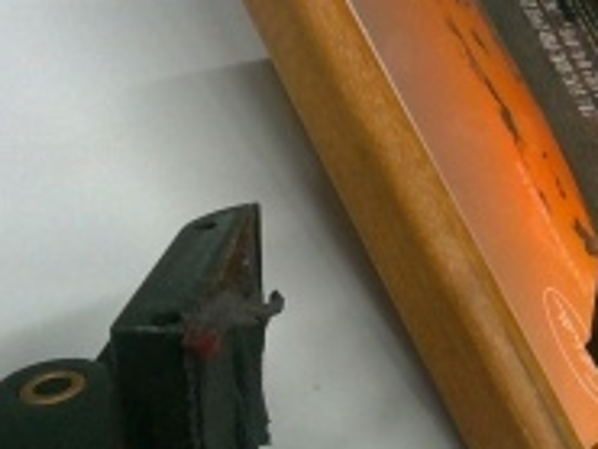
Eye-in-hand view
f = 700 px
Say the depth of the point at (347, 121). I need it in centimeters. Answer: 14.9 centimeters
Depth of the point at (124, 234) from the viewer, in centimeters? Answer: 16.8 centimeters
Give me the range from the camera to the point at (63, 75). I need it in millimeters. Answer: 191 millimeters
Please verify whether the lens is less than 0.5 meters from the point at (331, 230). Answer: yes
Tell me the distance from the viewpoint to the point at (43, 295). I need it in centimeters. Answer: 15.4 centimeters
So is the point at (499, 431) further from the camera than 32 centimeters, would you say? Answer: no
